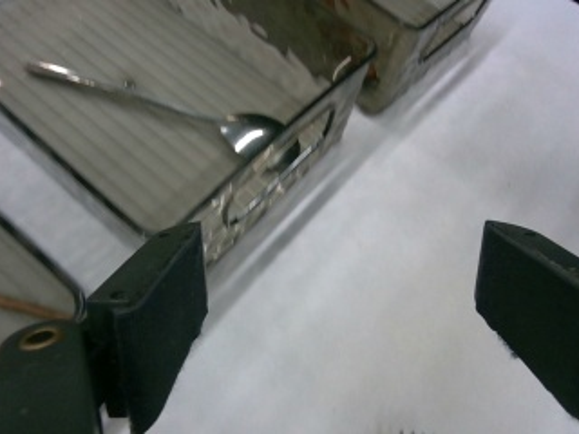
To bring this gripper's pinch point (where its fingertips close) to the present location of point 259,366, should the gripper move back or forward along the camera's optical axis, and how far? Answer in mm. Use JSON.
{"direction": "forward", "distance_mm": 90}

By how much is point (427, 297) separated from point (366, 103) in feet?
0.462

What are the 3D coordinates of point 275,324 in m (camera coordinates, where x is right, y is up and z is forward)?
(-0.007, -0.058, 0.213)

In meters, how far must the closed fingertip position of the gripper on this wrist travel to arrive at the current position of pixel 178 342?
0.052

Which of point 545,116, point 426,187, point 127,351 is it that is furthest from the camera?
point 545,116

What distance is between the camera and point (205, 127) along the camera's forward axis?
0.858 ft

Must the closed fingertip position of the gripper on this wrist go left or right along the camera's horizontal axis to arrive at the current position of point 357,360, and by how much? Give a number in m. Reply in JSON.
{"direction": "right", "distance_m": 0.021}

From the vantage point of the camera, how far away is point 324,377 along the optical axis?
0.203 metres

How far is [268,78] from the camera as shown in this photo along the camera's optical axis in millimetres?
286

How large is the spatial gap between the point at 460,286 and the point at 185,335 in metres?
0.193

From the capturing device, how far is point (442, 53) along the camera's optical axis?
0.294 meters

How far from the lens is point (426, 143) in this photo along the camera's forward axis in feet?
0.913

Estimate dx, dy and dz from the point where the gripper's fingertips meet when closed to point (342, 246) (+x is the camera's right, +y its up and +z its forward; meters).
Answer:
(0.017, -0.011, 0.124)

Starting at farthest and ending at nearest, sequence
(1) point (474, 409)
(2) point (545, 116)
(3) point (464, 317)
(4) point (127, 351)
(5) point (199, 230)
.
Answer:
(2) point (545, 116), (3) point (464, 317), (1) point (474, 409), (5) point (199, 230), (4) point (127, 351)

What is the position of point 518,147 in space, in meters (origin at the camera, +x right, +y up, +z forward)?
(0.174, 0.053, 0.287)

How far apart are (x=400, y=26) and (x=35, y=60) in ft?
0.781

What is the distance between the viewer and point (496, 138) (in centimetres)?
28.8

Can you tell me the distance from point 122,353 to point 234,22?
262mm

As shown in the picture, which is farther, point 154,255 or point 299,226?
point 299,226

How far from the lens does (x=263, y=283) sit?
22.2cm

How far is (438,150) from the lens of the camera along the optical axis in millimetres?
277

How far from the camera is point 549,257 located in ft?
0.247

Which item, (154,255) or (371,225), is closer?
(154,255)

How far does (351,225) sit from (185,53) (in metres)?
0.175

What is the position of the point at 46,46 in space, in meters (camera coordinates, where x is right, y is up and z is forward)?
(-0.166, 0.117, 0.276)
